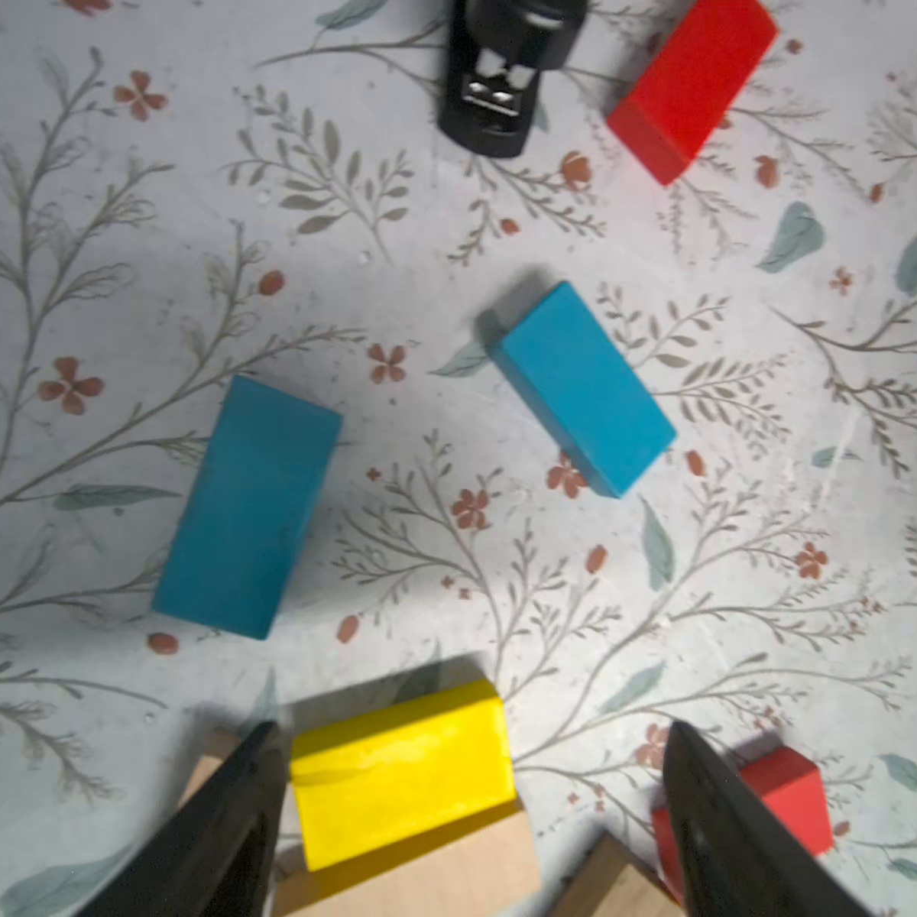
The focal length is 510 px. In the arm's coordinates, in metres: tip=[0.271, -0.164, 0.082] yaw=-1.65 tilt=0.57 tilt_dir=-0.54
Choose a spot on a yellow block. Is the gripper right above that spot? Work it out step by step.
Yellow block: at (404, 769)
Spot straight below the gripper: (414, 639)
Gap right in the image ≈ -0.006 m
Gap up in the image ≈ -0.029 m
Image right, in the arm's axes = (cos(yaw), sin(yaw)) = (cos(-1.65), sin(-1.65)) = (-0.079, -0.997)
Image up, in the arm's axes = (-sin(yaw), cos(yaw)) = (0.997, -0.079)
Move = gap right · image right + gap up · image up = -0.006 · (-0.079, -0.997) + (-0.029) · (0.997, -0.079) = (-0.028, 0.008) m
Target = tip + move = (0.271, -0.164) + (-0.028, 0.008) = (0.243, -0.156) m
Length of the move = √((-0.028)² + 0.008²) = 0.029 m
Lined up (within 0.02 m)? 0.029 ≥ 0.02, so no
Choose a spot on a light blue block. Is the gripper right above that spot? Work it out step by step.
Light blue block: at (251, 504)
Spot straight below the gripper: (414, 639)
Gap right in the image ≈ -0.045 m
Gap up in the image ≈ 0.041 m
Image right, in the arm's axes = (cos(yaw), sin(yaw)) = (cos(-1.65), sin(-1.65)) = (-0.079, -0.997)
Image up, in the arm's axes = (-sin(yaw), cos(yaw)) = (0.997, -0.079)
Move = gap right · image right + gap up · image up = -0.045 · (-0.079, -0.997) + 0.041 · (0.997, -0.079) = (0.044, 0.042) m
Target = tip + move = (0.271, -0.164) + (0.044, 0.042) = (0.315, -0.122) m
Length of the move = √(0.044² + 0.042²) = 0.061 m
Lined up (within 0.02 m)? 0.061 ≥ 0.02, so no
